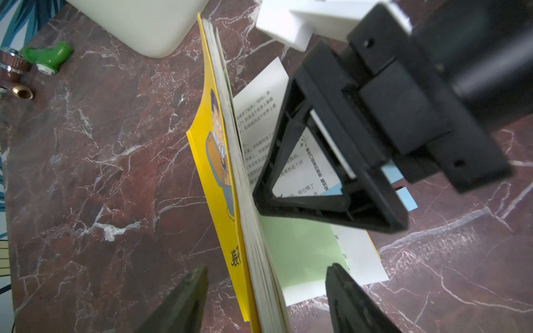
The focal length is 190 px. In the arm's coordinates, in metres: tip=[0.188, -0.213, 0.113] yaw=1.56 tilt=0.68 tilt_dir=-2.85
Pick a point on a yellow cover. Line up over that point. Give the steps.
Yellow cover: pixel (206, 133)
Going straight down, the gripper lands at: (290, 234)
Offset right in the image ≈ -0.097 m
Offset up in the image ≈ 0.109 m
Image right, in the arm's axes = (cos(yaw), sin(yaw)) = (cos(1.56), sin(1.56)) = (0.011, 1.000)
Image up, in the arm's axes = (-sin(yaw), cos(yaw)) = (-1.000, 0.011)
Move = offset right × image right + offset up × image up = -0.097 × (0.011, 1.000) + 0.109 × (-1.000, 0.011) = (-0.110, -0.096) m
Goal = tip + move = (0.188, -0.213) + (-0.110, -0.096) = (0.078, -0.309) m
Distance to move = √((-0.110)² + (-0.096)²) = 0.146 m
Lined up to begin with (within 0.02 m)? 0.146 ≥ 0.02, so no
